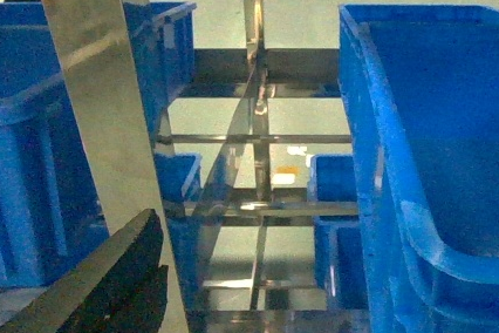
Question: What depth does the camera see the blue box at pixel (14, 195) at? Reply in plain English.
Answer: Close to 372 millimeters.

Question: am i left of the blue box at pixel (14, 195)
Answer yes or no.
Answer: no

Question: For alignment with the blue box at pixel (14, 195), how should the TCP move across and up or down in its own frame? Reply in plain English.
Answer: Move 241 millimeters to the left and 177 millimeters down.

